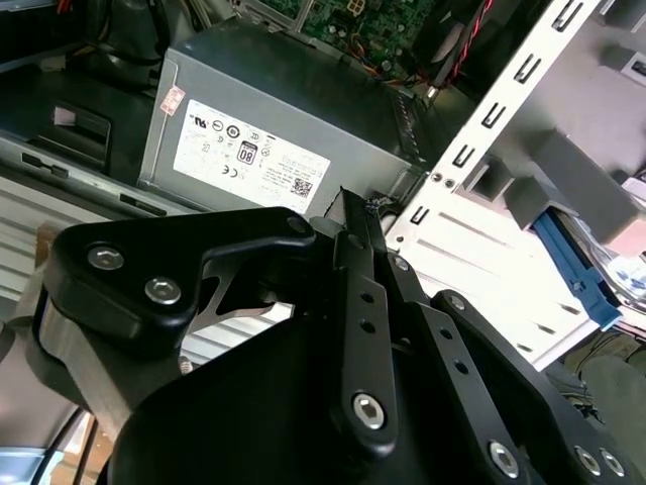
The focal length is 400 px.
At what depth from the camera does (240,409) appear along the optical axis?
63 millimetres

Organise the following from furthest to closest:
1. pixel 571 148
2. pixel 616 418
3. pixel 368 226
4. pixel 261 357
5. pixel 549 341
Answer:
pixel 616 418 > pixel 549 341 > pixel 571 148 > pixel 368 226 > pixel 261 357

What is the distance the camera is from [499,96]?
171 mm

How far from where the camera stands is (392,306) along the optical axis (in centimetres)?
10.8

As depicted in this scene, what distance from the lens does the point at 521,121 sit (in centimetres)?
34.1

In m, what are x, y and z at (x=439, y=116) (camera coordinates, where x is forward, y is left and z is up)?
(0.260, -0.077, 0.081)

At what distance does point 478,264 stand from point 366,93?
25.2 cm

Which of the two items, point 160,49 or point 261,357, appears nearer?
point 261,357

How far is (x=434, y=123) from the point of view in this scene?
0.26 meters

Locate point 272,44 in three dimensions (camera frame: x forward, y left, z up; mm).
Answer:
(264, 33, 130)

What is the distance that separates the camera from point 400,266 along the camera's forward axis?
12.2 centimetres

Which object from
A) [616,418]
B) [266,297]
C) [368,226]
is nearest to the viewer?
[266,297]

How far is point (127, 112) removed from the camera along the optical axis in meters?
0.32

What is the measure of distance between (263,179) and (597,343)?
6.005ft

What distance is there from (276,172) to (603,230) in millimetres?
207

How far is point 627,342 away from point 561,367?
0.28 meters

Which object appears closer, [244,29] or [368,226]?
[368,226]

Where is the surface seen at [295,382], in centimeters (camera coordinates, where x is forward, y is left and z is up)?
(7.2, 0.5, -2.6)

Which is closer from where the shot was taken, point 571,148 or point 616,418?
point 571,148

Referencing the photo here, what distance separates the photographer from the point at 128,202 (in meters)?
0.22

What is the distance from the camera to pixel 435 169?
0.19 m

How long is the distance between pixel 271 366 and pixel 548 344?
54.0 cm

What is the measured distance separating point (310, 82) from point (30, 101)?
0.19m
